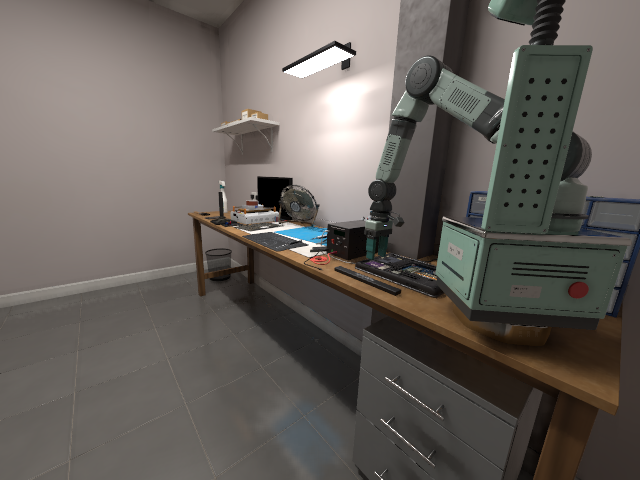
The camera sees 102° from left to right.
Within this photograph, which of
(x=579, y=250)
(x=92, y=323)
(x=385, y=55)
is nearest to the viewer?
(x=579, y=250)

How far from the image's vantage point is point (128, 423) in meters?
1.130

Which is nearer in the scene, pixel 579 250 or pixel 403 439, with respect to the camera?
pixel 579 250

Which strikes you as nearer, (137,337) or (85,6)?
(137,337)

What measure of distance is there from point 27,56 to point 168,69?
0.921 m

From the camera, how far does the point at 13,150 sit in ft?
6.238

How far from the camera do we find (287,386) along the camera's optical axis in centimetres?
136.3

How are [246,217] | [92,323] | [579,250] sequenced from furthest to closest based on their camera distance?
[92,323]
[246,217]
[579,250]

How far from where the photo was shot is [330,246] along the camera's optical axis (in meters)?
1.110

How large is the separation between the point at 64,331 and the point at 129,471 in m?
1.325

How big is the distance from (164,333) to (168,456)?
36.34 inches

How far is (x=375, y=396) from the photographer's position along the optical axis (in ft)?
2.761

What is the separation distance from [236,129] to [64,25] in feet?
4.567

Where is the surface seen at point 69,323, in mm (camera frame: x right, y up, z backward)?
(-1787, -596, -1844)

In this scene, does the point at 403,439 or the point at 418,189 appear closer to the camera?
the point at 403,439

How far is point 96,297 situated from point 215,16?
275.5 cm

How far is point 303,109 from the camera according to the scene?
176.0 cm

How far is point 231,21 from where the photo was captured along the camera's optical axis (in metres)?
2.376

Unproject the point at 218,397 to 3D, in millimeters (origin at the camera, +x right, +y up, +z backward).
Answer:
(-502, -780, -1280)

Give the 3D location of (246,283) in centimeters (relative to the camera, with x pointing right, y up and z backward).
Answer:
(-75.1, -44.5, -264.1)

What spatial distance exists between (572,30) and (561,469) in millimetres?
1141

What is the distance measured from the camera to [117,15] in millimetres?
2112

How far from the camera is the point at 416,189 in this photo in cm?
106.4
